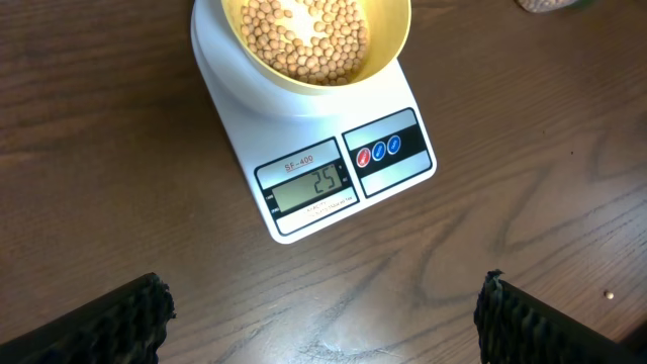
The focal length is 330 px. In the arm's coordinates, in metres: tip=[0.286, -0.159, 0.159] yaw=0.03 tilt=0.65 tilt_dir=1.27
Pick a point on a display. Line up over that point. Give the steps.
Display: at (301, 190)
Going straight down, the gripper lands at: (273, 256)
Gap right in the picture ≈ 0.017 m
Gap up in the picture ≈ 0.049 m
Picture right, in the arm's axes = (cos(yaw), sin(yaw)) = (cos(0.03), sin(0.03)) = (1.000, 0.030)
Picture up, in the arm's axes = (-sin(yaw), cos(yaw)) = (-0.030, 1.000)
Move = gap right × picture right + gap up × picture up = 0.017 × (1.000, 0.030) + 0.049 × (-0.030, 1.000) = (0.016, 0.050) m
Goal = tip + move = (0.286, -0.159) + (0.016, 0.050) = (0.302, -0.109) m
Length of the move = √(0.016² + 0.050²) = 0.052 m
Lined up before moving (within 0.02 m)? 0.052 ≥ 0.02, so no
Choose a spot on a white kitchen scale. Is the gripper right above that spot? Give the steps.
White kitchen scale: at (334, 151)
Going straight down, the gripper lands at: (273, 256)
Gap right in the picture ≈ 0.041 m
Gap up in the picture ≈ 0.081 m
Picture right, in the arm's axes = (cos(yaw), sin(yaw)) = (cos(0.03), sin(0.03)) = (1.000, 0.030)
Picture up, in the arm's axes = (-sin(yaw), cos(yaw)) = (-0.030, 1.000)
Move = gap right × picture right + gap up × picture up = 0.041 × (1.000, 0.030) + 0.081 × (-0.030, 1.000) = (0.039, 0.082) m
Goal = tip + move = (0.286, -0.159) + (0.039, 0.082) = (0.325, -0.077) m
Length of the move = √(0.039² + 0.082²) = 0.091 m
Lined up (within 0.02 m)? 0.091 ≥ 0.02, so no
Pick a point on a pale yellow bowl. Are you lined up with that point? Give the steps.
Pale yellow bowl: at (396, 20)
Going straight down, the gripper lands at: (273, 256)
Gap right in the picture ≈ 0.069 m
Gap up in the picture ≈ 0.160 m
Picture right, in the arm's axes = (cos(yaw), sin(yaw)) = (cos(0.03), sin(0.03)) = (1.000, 0.030)
Picture up, in the arm's axes = (-sin(yaw), cos(yaw)) = (-0.030, 1.000)
Move = gap right × picture right + gap up × picture up = 0.069 × (1.000, 0.030) + 0.160 × (-0.030, 1.000) = (0.064, 0.162) m
Goal = tip + move = (0.286, -0.159) + (0.064, 0.162) = (0.350, 0.003) m
Length of the move = √(0.064² + 0.162²) = 0.174 m
Lined up (within 0.02 m)? 0.174 ≥ 0.02, so no
